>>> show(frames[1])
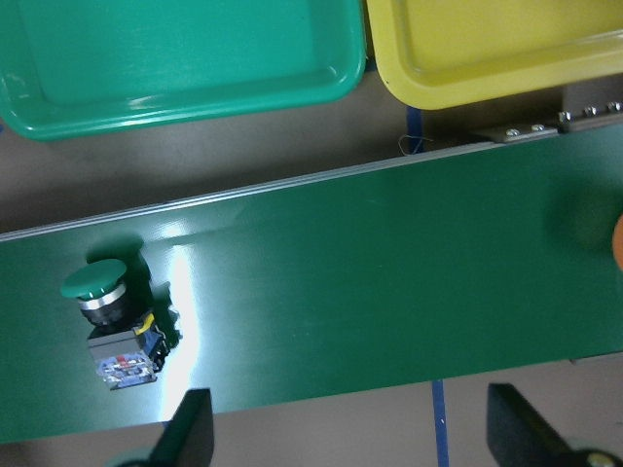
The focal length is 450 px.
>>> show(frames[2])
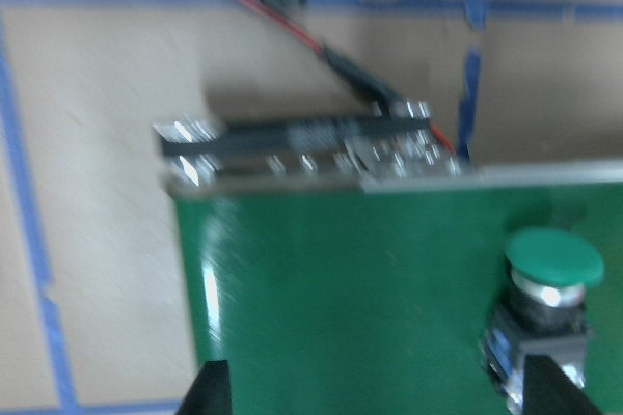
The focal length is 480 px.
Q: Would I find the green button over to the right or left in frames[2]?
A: right
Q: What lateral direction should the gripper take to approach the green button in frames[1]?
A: left
